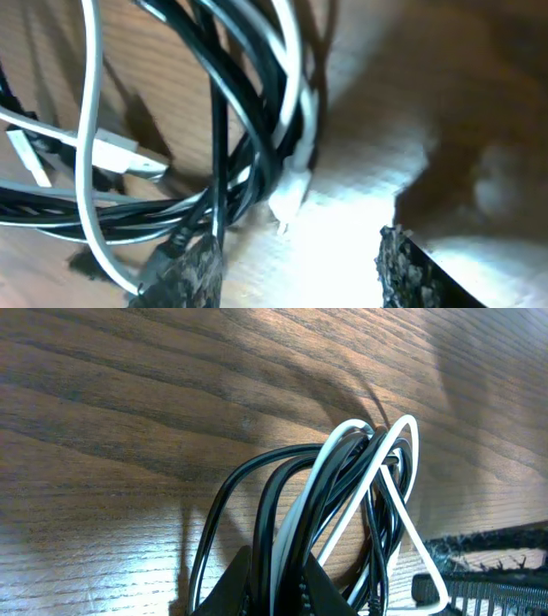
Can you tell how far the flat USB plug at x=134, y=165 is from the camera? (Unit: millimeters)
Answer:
139
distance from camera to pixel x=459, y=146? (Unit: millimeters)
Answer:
83
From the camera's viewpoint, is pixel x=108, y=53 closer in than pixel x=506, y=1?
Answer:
Nope
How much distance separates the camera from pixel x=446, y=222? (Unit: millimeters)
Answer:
92
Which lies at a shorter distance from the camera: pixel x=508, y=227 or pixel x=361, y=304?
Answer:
pixel x=508, y=227
